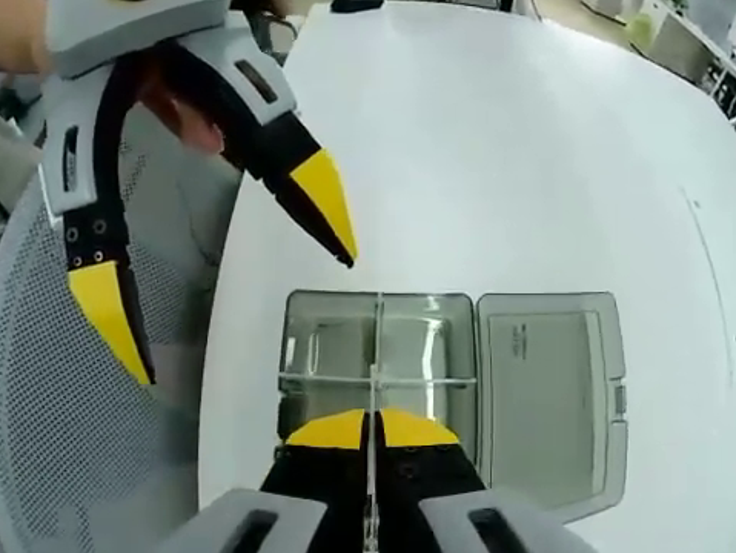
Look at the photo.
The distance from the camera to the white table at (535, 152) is 30.2 cm.
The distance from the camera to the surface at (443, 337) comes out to 23.1 cm.
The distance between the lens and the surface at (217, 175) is 28.3 cm.
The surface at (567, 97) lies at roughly 34.7 cm from the camera.
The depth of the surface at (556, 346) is 20.3 cm.
